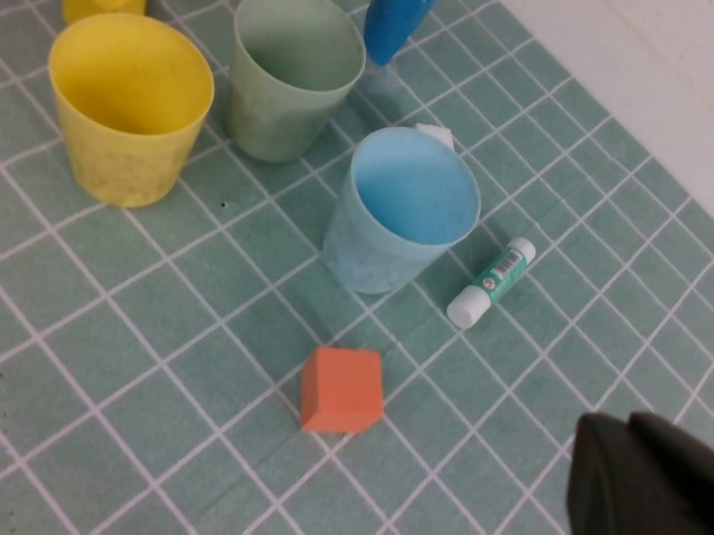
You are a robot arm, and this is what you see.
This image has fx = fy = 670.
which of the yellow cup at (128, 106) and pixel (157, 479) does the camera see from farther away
yellow cup at (128, 106)

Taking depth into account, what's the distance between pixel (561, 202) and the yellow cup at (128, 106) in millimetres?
323

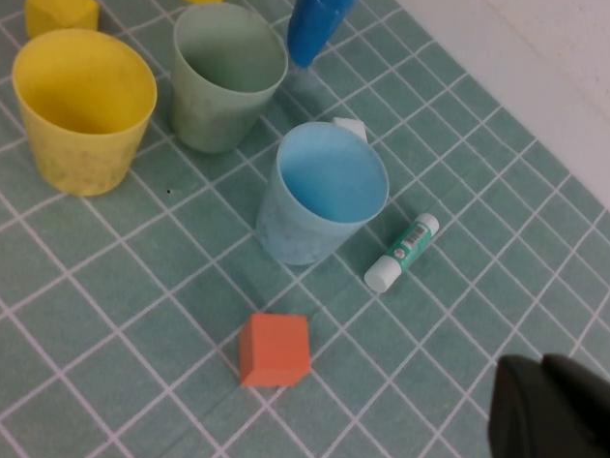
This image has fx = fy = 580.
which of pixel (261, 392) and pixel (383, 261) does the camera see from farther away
pixel (383, 261)

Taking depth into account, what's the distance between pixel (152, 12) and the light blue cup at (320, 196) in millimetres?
218

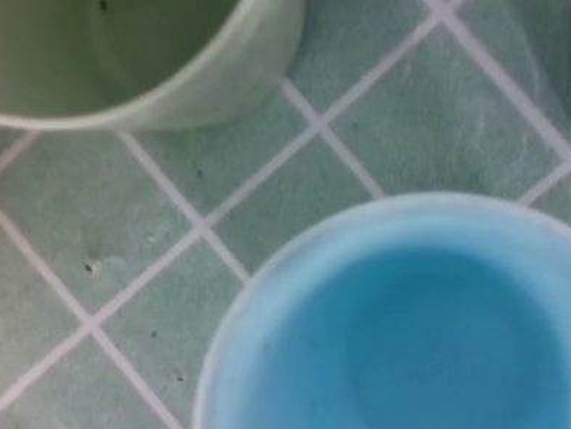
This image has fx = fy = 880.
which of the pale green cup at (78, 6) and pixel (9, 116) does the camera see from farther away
pale green cup at (78, 6)

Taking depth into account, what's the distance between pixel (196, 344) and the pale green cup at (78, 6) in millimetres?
93

